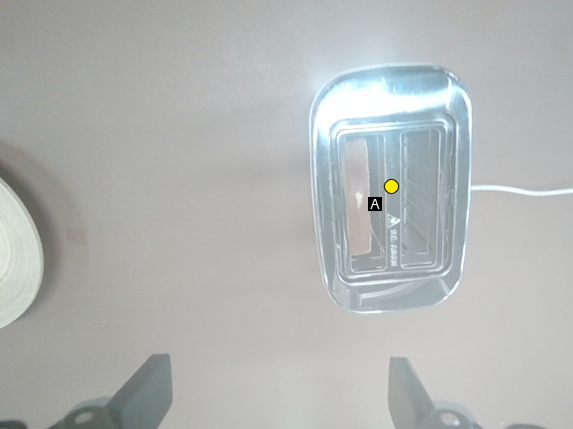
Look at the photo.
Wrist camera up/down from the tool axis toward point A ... up
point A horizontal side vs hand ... right
